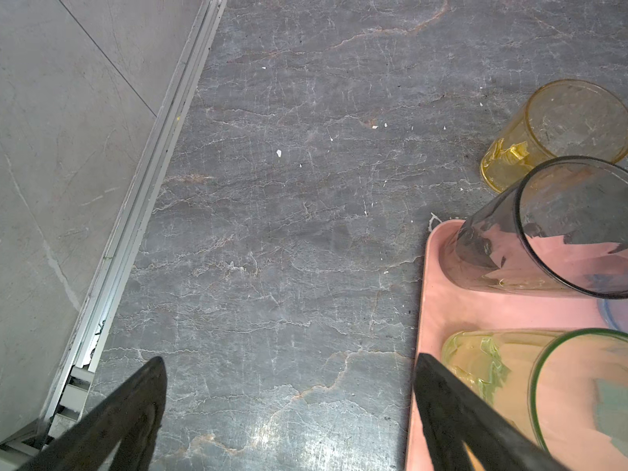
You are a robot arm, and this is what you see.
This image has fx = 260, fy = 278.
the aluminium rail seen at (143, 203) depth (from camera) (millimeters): 347
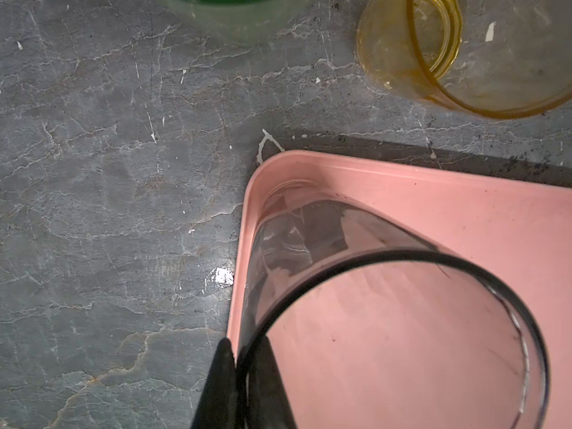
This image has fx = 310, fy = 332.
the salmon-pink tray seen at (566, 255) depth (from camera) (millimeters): 257
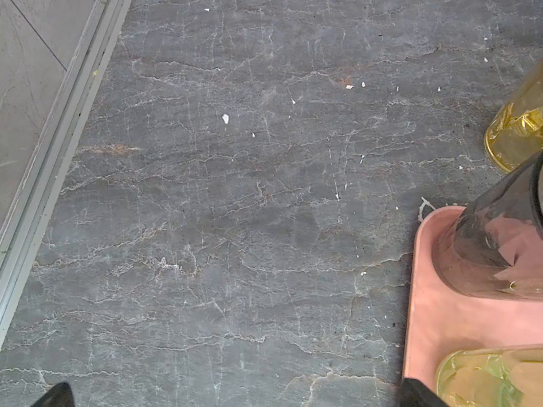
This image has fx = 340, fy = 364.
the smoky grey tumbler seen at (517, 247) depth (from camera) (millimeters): 195
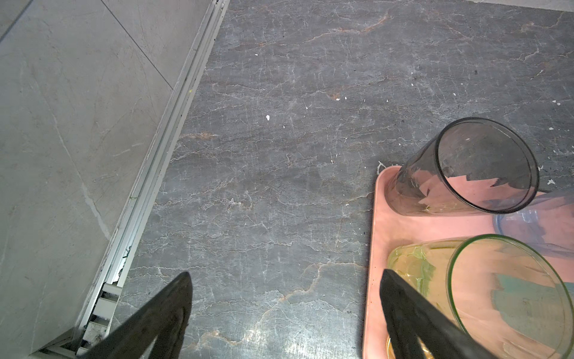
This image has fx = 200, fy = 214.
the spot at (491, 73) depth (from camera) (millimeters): 364
